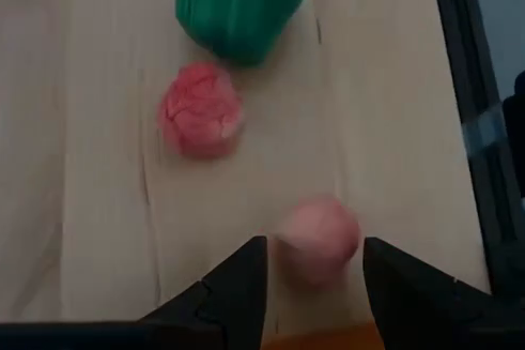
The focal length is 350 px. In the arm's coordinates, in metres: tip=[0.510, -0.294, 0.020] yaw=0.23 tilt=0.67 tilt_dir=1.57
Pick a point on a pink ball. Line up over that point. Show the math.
Pink ball: pixel (315, 238)
Where the gripper would land: (314, 256)
Offset right in the image ≈ 0.000 m
Offset up in the image ≈ 0.005 m
Image right, in the arm's axes = (cos(yaw), sin(yaw)) = (cos(0.23), sin(0.23)) = (0.974, 0.228)
Image up, in the arm's axes = (-sin(yaw), cos(yaw)) = (-0.228, 0.974)
Move = offset right × image right + offset up × image up = 0.000 × (0.974, 0.228) + 0.005 × (-0.228, 0.974) = (-0.001, 0.005) m
New position = tip + move = (0.510, -0.294) + (-0.001, 0.005) = (0.509, -0.289) m
Distance to move = √((-0.001)² + 0.005²) = 0.005 m
Lined up already (within 0.02 m)? 0.005 < 0.02, so yes
